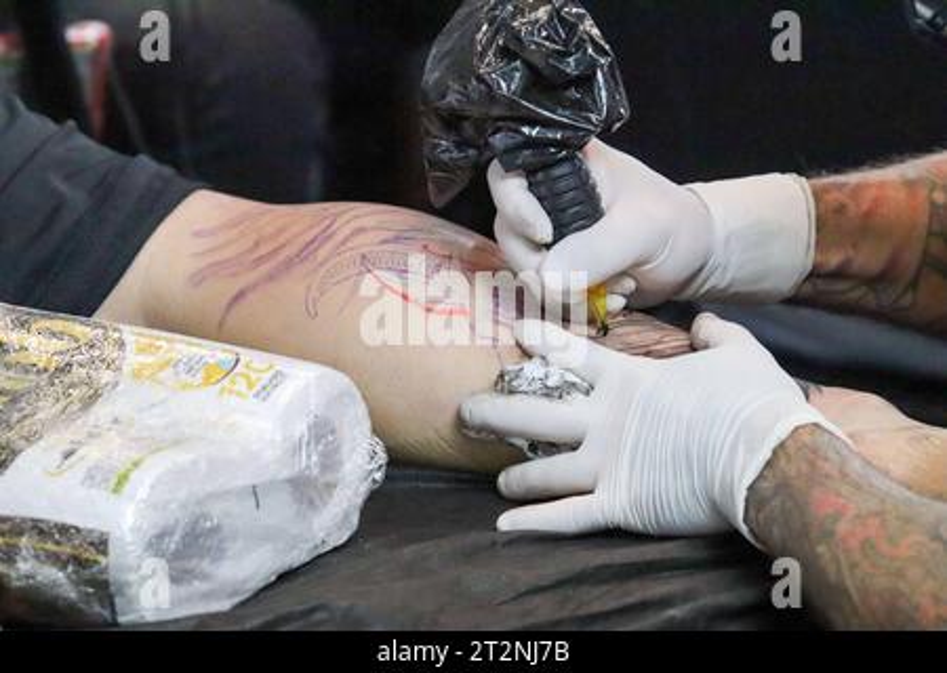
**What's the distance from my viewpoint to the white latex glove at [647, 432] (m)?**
1.038 metres

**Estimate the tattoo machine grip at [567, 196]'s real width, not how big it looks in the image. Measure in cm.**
3.0 centimetres

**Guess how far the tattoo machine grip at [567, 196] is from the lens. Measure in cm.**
109.8 centimetres

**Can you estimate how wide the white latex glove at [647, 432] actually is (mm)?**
91 millimetres

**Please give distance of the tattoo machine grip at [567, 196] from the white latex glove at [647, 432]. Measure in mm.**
143 millimetres

